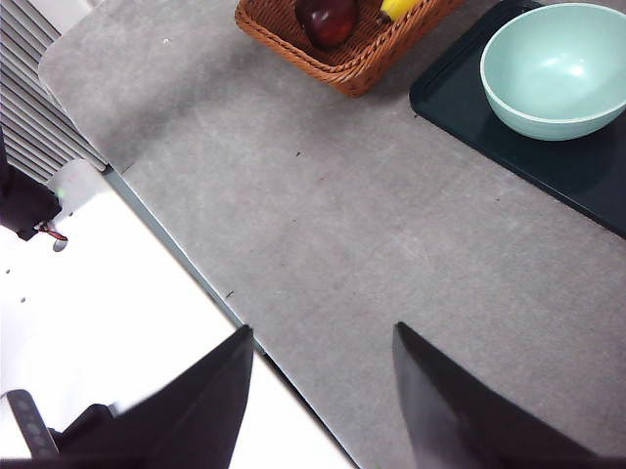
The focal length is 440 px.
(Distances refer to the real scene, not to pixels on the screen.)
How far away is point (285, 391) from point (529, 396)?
0.178 meters

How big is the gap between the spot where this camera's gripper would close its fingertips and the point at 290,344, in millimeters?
254

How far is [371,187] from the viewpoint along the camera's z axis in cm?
41.0

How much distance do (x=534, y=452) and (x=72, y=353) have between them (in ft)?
1.492

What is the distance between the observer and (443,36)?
463mm

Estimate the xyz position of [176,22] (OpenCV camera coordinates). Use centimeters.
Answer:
(-20.0, -29.2, 61.4)

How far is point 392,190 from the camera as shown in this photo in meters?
0.402

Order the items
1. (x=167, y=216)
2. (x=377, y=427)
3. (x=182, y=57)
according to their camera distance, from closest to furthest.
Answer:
(x=377, y=427)
(x=167, y=216)
(x=182, y=57)

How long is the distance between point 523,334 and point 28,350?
45.6 centimetres

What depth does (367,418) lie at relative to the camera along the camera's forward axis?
1.067ft

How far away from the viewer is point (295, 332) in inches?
14.56

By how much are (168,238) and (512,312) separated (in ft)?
1.091

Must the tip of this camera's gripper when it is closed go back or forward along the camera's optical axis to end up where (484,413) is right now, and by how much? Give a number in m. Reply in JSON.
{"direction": "back", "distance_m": 0.046}

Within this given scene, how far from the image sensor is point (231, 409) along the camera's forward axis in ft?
0.331

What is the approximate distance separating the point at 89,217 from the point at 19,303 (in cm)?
11.4

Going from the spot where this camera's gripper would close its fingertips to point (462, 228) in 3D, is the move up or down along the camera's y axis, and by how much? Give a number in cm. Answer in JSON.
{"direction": "up", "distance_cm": 3.4}

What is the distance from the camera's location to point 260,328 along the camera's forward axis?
381 millimetres

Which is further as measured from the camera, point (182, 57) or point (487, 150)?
point (182, 57)

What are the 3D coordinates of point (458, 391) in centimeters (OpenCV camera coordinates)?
(2.6, 3.0, 8.4)

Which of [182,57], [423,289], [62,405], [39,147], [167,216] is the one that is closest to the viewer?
[423,289]

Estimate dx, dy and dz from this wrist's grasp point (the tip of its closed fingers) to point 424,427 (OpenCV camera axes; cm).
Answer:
(2.1, 1.2, -2.8)

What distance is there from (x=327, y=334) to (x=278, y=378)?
5.3 cm

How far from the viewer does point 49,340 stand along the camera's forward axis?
1.438 feet

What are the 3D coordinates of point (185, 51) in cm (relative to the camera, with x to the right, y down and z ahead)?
(-17.8, -23.9, 58.2)

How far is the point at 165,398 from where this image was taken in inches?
3.28

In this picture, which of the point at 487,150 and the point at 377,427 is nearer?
the point at 377,427

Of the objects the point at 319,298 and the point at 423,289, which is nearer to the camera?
the point at 423,289
